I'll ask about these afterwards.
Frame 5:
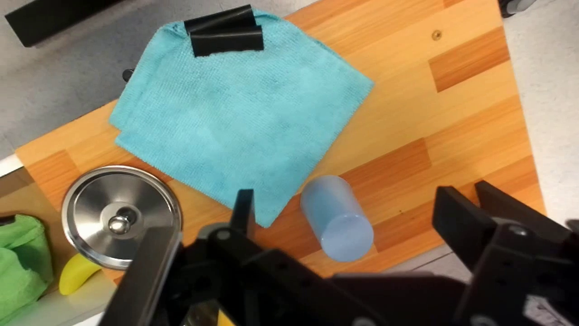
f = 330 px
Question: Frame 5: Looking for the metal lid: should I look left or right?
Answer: Left

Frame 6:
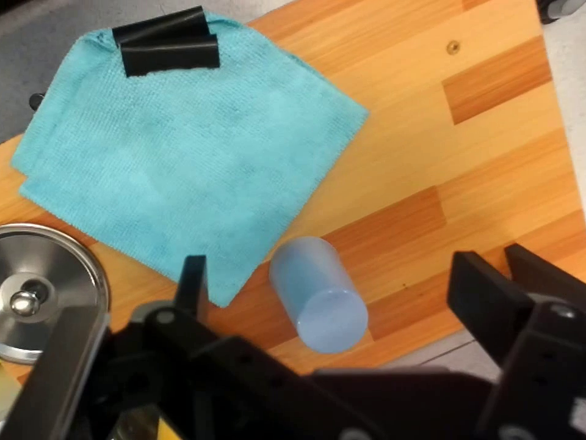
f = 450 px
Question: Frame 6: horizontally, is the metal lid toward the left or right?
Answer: Left

